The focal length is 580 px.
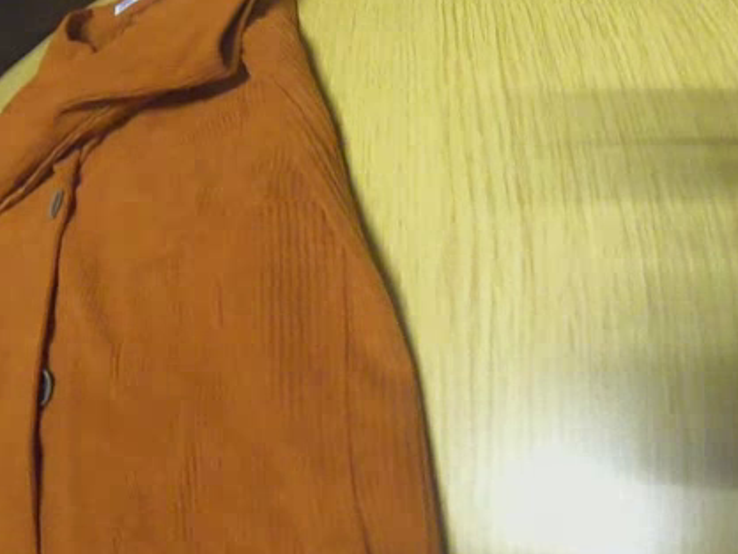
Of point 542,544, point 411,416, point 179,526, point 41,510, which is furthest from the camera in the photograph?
point 41,510

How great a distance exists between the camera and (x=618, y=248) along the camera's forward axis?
15.6cm

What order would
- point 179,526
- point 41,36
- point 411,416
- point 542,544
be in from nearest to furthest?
point 542,544
point 411,416
point 179,526
point 41,36

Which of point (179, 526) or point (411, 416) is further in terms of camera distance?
point (179, 526)

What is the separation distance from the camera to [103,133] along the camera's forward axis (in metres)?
0.334

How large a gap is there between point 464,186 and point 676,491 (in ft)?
0.418

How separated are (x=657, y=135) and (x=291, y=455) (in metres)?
0.170

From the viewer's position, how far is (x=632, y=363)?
0.462 feet

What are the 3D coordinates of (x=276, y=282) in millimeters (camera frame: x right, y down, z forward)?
(-33, 2, 207)

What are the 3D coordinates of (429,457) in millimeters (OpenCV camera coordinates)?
(18, 60, 159)

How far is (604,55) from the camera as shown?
0.613 feet

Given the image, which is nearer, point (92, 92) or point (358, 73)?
point (358, 73)

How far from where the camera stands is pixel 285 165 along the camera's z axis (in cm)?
22.9

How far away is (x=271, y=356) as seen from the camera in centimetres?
19.5

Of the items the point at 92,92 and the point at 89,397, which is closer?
the point at 89,397

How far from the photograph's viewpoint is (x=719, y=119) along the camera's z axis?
15.5 cm

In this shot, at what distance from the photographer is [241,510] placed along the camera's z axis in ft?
0.581

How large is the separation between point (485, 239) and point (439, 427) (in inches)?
2.70

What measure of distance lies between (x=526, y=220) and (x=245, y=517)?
0.481ft

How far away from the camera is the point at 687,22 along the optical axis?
0.176m

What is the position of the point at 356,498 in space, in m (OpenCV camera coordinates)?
(-0.004, 0.075, 0.159)

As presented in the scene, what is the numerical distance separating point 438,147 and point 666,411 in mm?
129

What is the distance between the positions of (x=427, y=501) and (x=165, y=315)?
0.479ft
